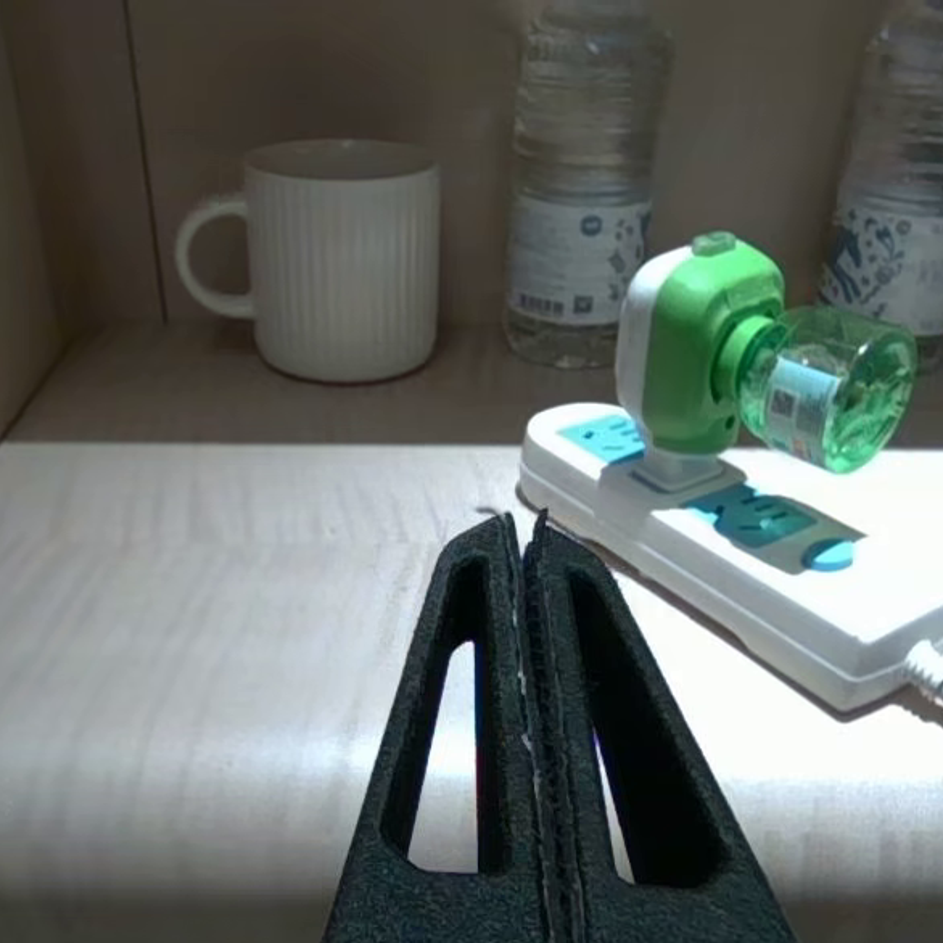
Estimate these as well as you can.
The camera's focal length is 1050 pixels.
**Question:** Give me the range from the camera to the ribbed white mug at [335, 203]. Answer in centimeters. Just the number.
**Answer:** 45.7

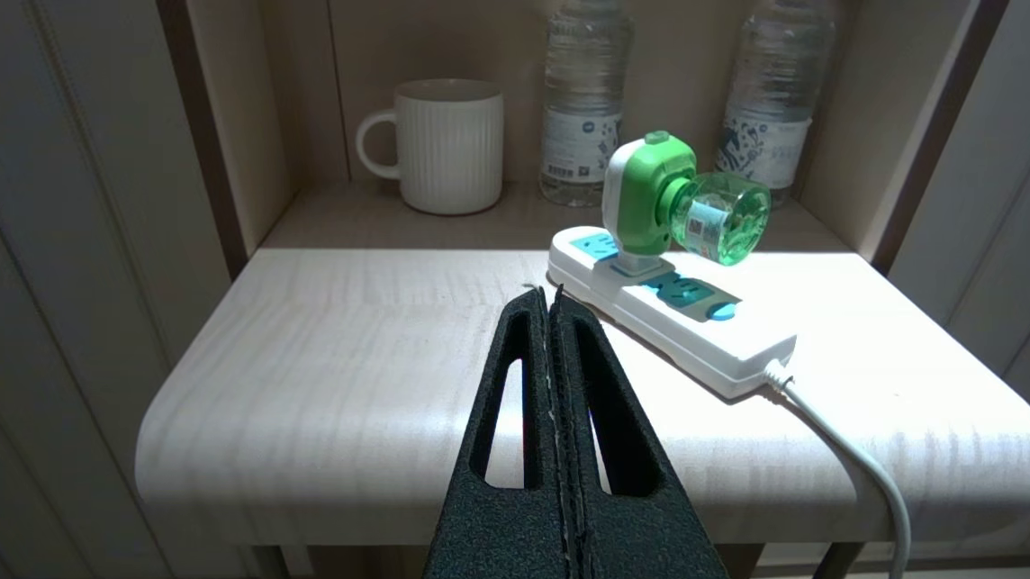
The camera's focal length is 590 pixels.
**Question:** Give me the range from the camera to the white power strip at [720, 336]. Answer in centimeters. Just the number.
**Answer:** 30.8

